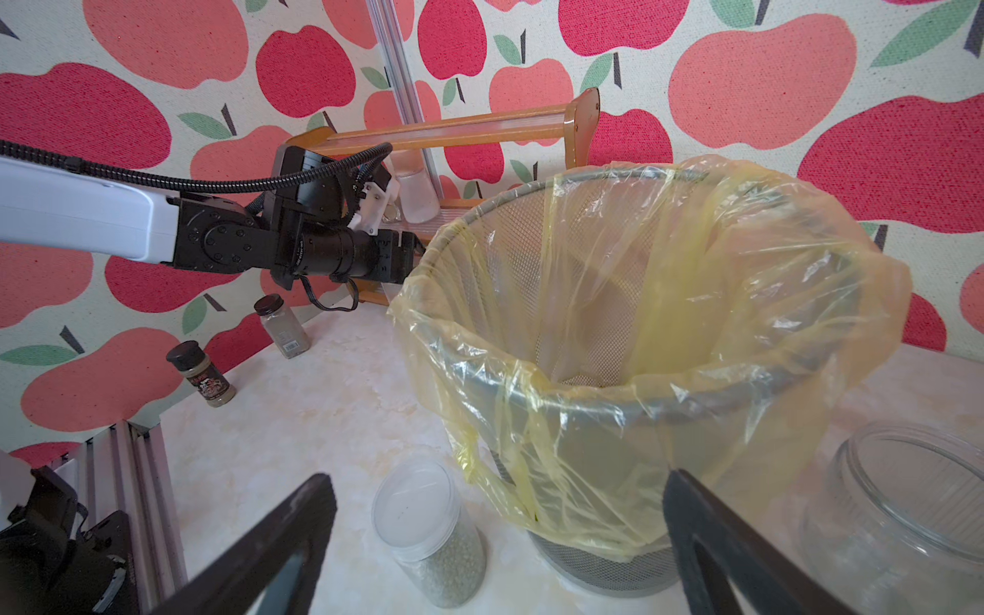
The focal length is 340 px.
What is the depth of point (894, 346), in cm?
14.6
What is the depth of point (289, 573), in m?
0.081
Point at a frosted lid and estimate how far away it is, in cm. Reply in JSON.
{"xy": [415, 505], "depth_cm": 26.1}
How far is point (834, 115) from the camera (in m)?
0.401
